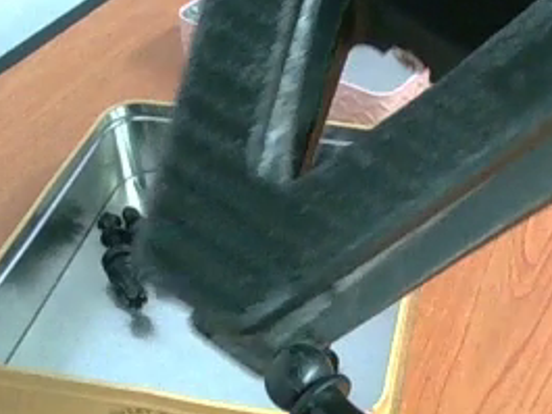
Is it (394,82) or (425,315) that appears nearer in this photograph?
(425,315)

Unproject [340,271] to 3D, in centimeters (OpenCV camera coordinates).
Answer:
(0.7, 0.7, 8.4)

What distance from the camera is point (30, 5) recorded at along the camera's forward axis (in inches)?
25.79

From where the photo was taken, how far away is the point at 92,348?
40.5 cm

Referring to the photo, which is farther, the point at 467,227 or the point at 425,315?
the point at 425,315

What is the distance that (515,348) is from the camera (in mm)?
388

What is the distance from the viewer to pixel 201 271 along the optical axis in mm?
85

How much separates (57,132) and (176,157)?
47.3 cm

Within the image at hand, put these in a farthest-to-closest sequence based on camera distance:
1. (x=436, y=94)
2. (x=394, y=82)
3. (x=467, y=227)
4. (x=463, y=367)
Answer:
(x=394, y=82)
(x=463, y=367)
(x=467, y=227)
(x=436, y=94)

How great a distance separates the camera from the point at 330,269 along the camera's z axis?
0.271ft

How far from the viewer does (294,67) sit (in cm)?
8.9

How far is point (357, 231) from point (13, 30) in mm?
619

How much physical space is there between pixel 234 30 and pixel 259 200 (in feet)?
0.062

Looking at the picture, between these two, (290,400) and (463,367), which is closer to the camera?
(290,400)

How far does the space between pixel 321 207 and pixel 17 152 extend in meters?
0.473

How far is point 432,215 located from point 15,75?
0.553 m

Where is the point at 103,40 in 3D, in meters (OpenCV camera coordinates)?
(-0.126, -0.124, 0.623)

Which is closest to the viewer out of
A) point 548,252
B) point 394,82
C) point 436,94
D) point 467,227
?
point 436,94

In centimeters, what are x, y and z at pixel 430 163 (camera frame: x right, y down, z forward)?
(1.6, -0.4, 8.1)

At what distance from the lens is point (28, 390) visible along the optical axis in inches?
13.19

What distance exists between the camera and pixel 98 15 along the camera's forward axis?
25.75 inches

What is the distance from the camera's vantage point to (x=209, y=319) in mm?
85
